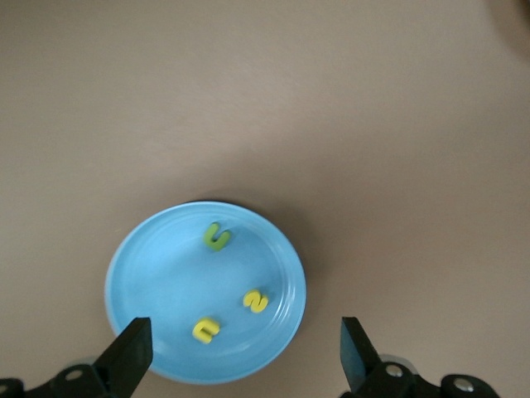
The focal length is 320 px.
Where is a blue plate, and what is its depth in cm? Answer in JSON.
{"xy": [166, 277], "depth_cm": 33.0}
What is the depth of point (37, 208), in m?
0.312
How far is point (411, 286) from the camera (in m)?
0.364
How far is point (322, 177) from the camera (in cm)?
33.2
